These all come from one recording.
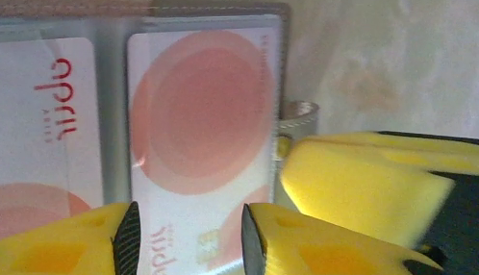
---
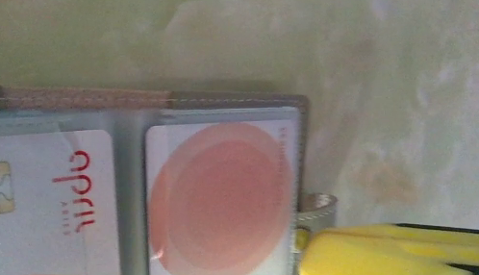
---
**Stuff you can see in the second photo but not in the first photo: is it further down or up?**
up

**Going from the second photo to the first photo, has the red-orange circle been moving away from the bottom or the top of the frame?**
the bottom

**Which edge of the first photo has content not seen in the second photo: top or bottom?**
bottom

